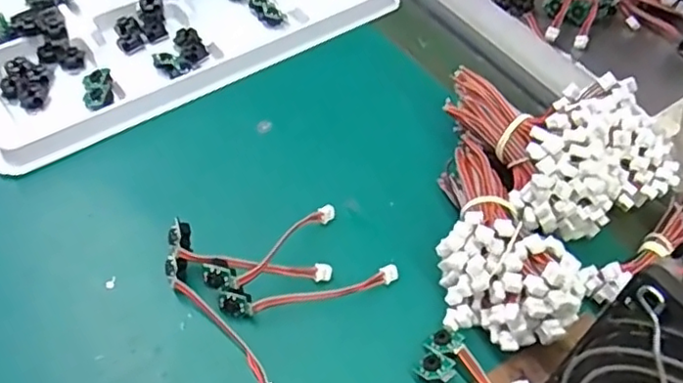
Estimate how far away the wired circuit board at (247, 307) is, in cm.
29.9
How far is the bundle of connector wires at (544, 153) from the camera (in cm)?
33.7
